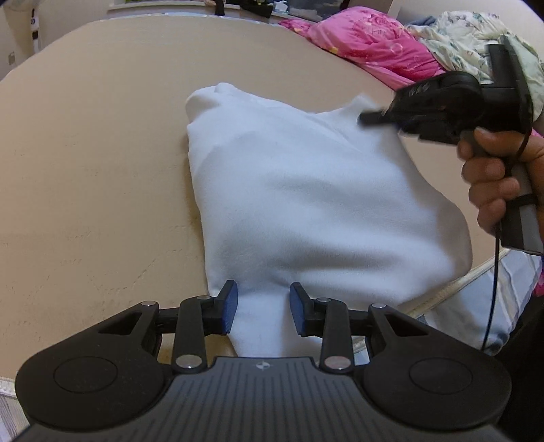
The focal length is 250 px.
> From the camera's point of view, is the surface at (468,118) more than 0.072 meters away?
yes
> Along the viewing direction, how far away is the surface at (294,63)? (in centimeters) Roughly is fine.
The camera is 64 centimeters from the surface at (294,63).
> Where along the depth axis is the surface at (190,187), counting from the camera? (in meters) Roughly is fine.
Roughly 0.23 meters.
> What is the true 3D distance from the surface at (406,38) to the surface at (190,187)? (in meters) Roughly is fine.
roughly 1.27 meters
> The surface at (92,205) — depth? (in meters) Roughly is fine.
I'd say 0.19 meters.
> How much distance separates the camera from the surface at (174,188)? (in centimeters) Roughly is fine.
23 centimeters from the camera.
